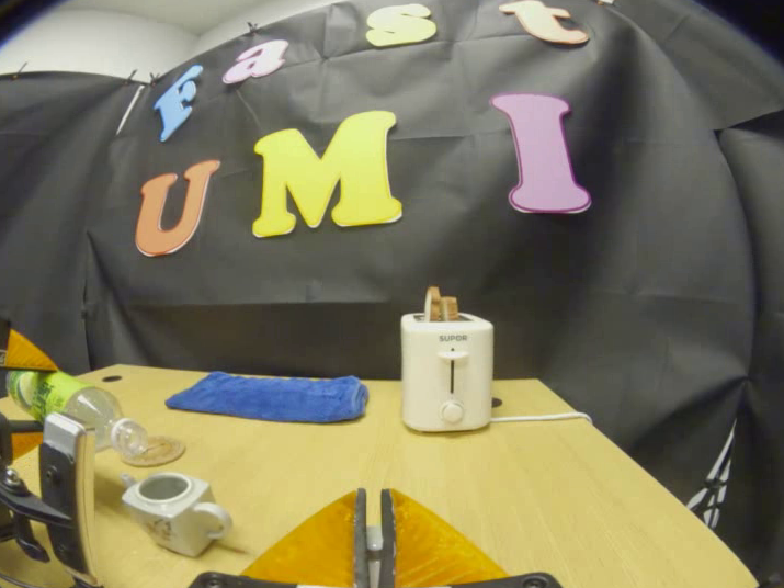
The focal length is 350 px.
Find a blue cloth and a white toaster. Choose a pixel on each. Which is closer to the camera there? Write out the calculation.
Blue cloth: pixel (251, 397), depth ≈ 57.2 cm
White toaster: pixel (446, 348), depth ≈ 43.8 cm
Comparison: 43.8 < 57.2
Answer: white toaster
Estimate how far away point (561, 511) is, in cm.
24.7
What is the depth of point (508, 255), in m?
0.599
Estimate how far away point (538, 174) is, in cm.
52.7
